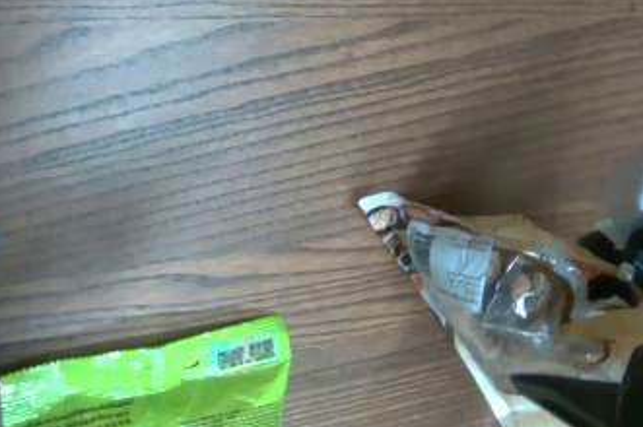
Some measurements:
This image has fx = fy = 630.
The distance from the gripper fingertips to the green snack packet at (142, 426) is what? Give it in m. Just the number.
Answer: 0.235
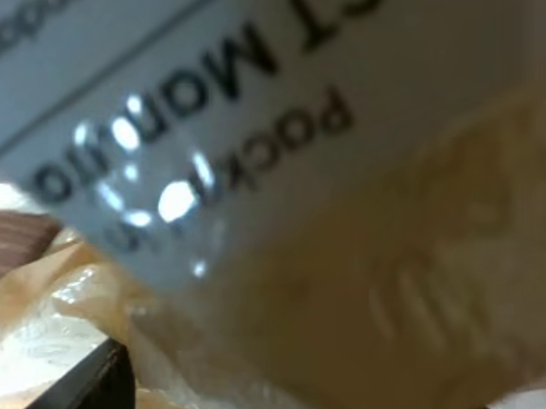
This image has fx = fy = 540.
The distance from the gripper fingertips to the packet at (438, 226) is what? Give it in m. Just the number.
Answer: 0.040
